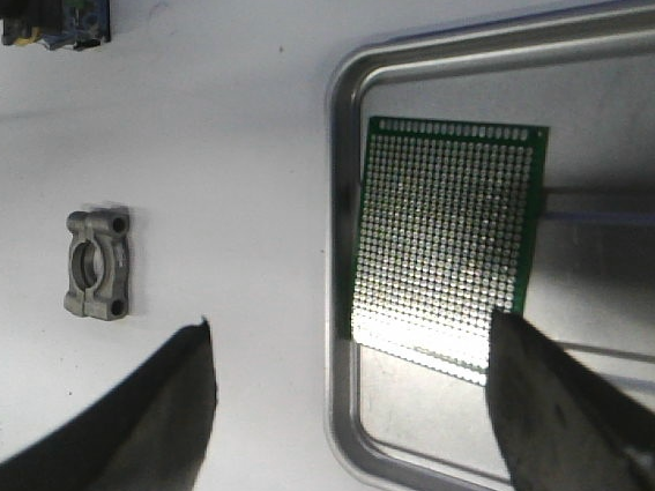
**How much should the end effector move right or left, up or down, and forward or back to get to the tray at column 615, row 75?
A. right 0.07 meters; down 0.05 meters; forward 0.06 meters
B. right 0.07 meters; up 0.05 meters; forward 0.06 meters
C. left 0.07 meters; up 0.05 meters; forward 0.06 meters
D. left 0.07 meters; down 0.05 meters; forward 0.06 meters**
B. right 0.07 meters; up 0.05 meters; forward 0.06 meters

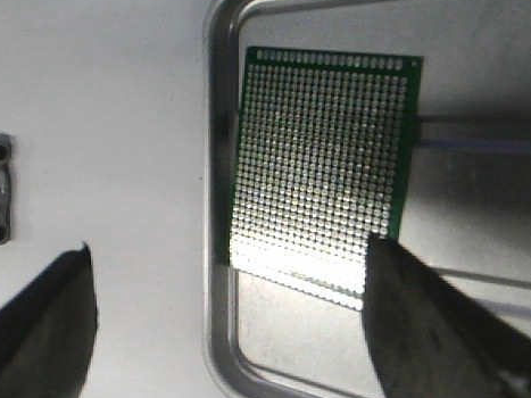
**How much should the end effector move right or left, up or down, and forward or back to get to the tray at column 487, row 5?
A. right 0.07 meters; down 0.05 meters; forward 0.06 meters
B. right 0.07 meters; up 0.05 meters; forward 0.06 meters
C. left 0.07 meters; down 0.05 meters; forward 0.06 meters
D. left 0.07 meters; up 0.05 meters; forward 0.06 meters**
B. right 0.07 meters; up 0.05 meters; forward 0.06 meters

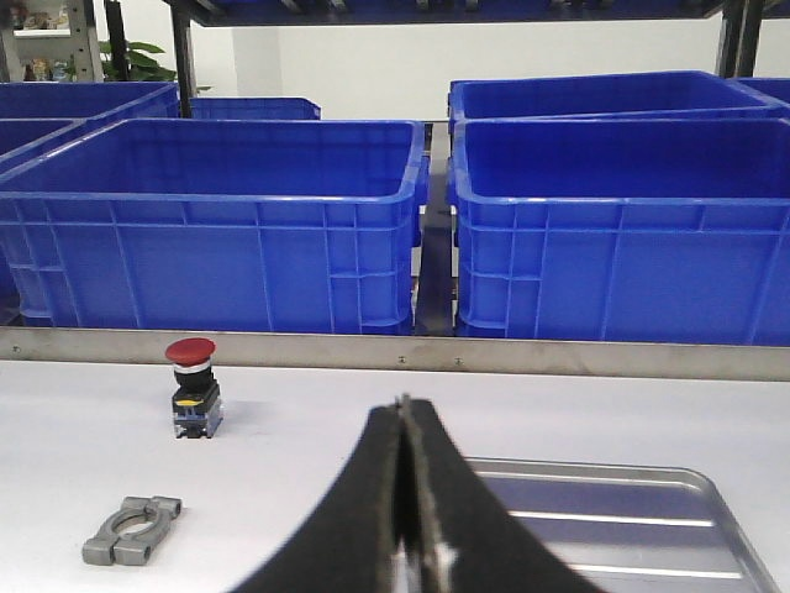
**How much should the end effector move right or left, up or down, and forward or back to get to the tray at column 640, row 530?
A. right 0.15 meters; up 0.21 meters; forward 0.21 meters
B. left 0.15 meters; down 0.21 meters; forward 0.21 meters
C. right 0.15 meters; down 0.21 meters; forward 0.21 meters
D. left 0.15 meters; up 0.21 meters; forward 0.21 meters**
C. right 0.15 meters; down 0.21 meters; forward 0.21 meters

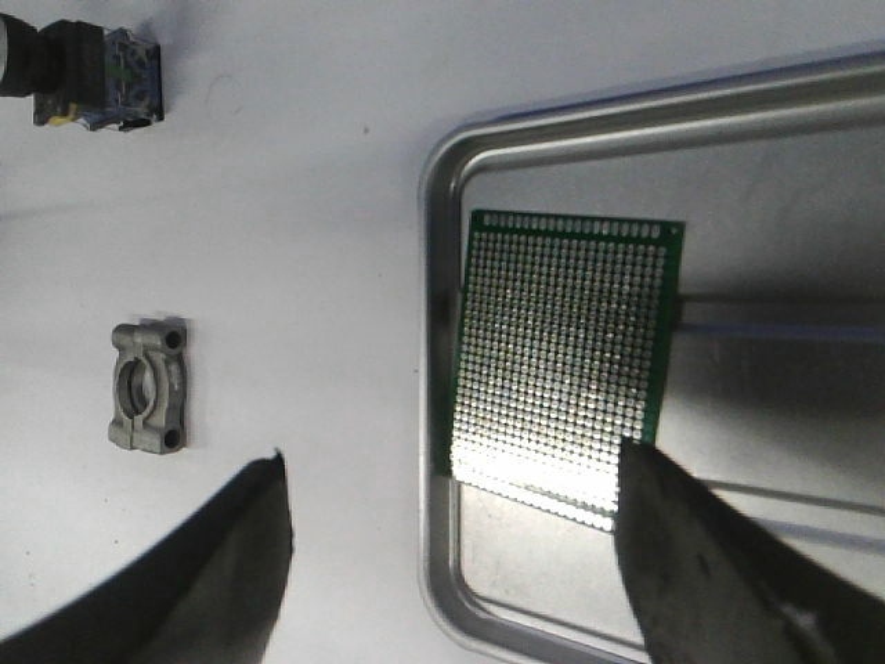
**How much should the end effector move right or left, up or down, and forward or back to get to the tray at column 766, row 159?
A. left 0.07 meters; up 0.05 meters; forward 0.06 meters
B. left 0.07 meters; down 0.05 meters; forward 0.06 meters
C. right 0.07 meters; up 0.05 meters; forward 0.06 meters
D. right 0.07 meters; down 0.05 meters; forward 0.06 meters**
C. right 0.07 meters; up 0.05 meters; forward 0.06 meters

